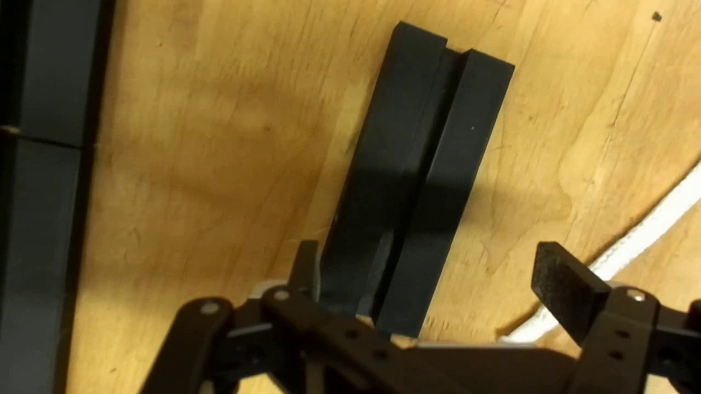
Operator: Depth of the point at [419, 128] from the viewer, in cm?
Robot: 20.8cm
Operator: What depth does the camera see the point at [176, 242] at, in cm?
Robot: 21.0cm
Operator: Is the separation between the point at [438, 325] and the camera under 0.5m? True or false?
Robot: true
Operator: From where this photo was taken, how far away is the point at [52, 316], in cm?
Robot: 19.6cm
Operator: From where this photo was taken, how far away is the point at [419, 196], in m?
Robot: 0.209m
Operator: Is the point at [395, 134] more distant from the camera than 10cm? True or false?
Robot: true
